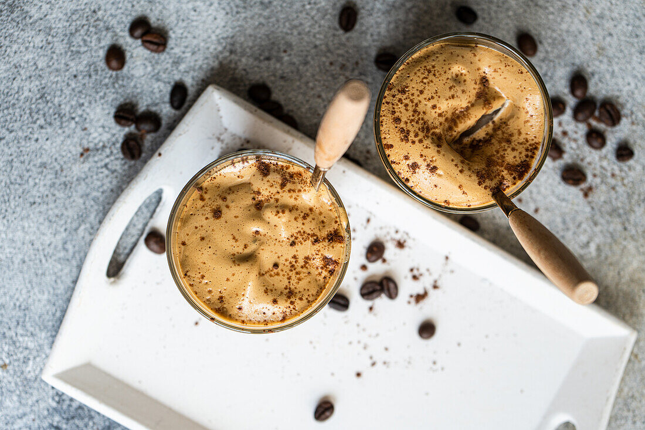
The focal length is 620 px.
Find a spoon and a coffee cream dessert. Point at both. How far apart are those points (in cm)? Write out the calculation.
Spoon: at (549, 253), depth ≈ 23.2 cm
Coffee cream dessert: at (260, 242), depth ≈ 27.2 cm
Gap across the image ≈ 11.2 cm
Depth gap = 27.2 - 23.2 = 4.0 cm
Straight-line distance = √(gap across the image² + depth gap²) = √(11.2² + 4.0²) = 11.9 cm
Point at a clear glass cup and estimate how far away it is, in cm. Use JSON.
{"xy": [175, 256], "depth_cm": 28.0}
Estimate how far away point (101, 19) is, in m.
0.321
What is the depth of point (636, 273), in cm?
34.3
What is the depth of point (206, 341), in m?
0.322
